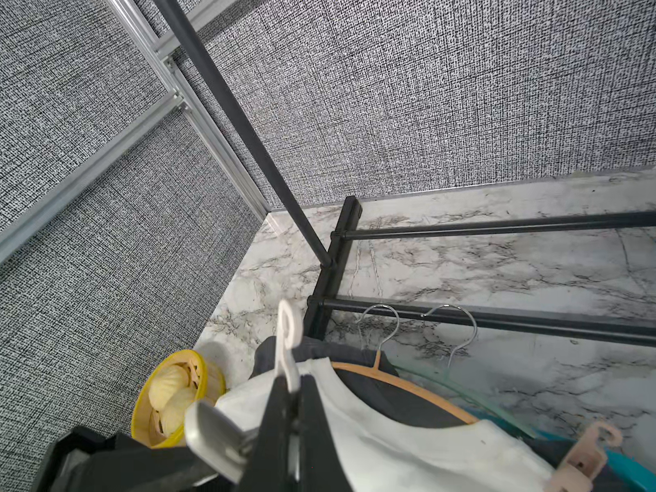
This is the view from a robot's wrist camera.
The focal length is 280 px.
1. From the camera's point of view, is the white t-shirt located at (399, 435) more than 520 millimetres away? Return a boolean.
False
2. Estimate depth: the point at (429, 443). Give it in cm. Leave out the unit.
27.0
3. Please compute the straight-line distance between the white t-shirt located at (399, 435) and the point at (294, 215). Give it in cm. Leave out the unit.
31.1
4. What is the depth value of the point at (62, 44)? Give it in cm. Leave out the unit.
45.0
